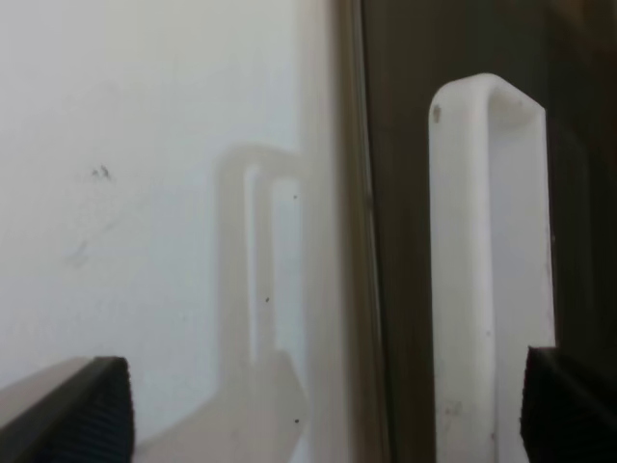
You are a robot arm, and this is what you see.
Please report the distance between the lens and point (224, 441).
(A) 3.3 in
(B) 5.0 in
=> A
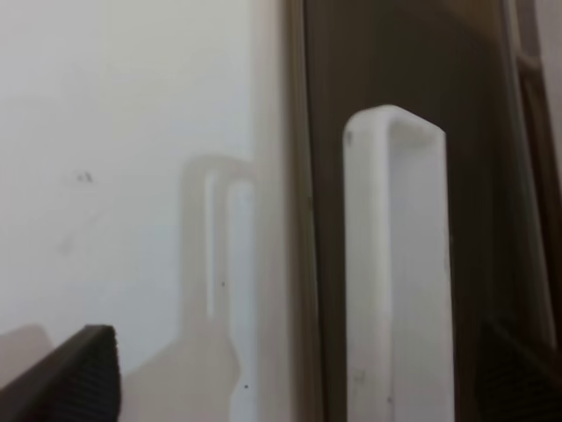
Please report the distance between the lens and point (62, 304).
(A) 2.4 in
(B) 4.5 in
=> B
